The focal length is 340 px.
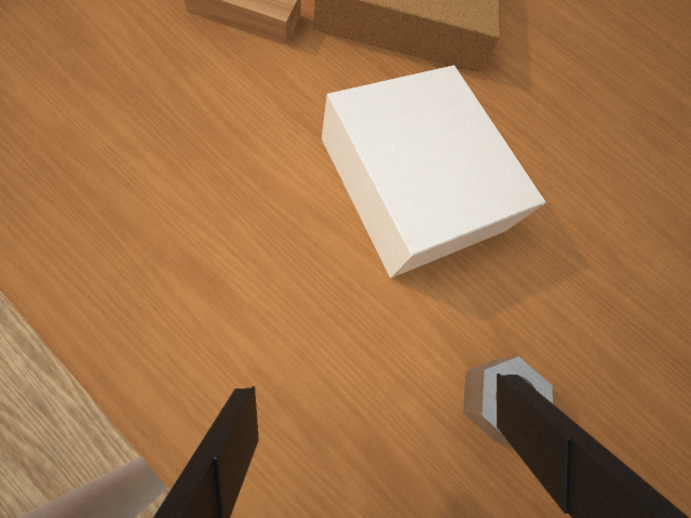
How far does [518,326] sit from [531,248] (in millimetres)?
57

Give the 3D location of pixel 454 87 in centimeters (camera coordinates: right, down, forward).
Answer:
(6.9, -10.9, 21.5)

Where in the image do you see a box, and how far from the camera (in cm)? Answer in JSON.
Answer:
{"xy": [424, 166], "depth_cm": 19.0}

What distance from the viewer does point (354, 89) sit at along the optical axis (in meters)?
0.20

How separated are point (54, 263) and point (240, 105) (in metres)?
0.15

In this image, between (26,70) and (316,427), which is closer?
(316,427)

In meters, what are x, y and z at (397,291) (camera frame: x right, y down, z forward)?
(0.032, 0.020, 0.205)

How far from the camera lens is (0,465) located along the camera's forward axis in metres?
0.86

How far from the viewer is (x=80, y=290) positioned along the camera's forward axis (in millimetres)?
179

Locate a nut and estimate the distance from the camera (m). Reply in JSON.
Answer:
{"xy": [485, 392], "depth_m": 0.172}

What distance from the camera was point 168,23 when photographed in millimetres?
251

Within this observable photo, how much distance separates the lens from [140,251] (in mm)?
190

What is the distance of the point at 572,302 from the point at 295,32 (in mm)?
285

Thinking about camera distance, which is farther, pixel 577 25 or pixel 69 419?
pixel 69 419

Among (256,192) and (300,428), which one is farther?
(256,192)

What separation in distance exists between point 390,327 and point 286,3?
0.25 meters

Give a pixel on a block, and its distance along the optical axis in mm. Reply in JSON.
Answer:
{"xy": [252, 15], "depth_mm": 246}

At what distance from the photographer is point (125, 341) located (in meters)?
0.17

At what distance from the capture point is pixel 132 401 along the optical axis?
16.5cm

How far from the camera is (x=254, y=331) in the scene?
0.606 ft
